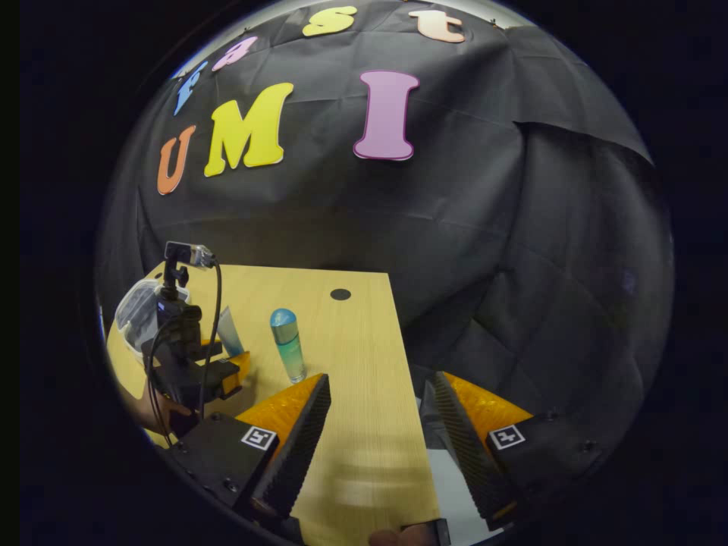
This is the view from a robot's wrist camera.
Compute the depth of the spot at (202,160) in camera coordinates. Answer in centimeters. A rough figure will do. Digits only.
59
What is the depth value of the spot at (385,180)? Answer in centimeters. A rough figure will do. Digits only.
58
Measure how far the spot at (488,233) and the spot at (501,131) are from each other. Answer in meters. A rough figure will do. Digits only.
0.39
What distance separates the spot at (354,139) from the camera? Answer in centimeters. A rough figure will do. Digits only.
53
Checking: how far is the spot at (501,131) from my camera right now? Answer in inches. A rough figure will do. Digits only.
20
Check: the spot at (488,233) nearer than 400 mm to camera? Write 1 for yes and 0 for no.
0
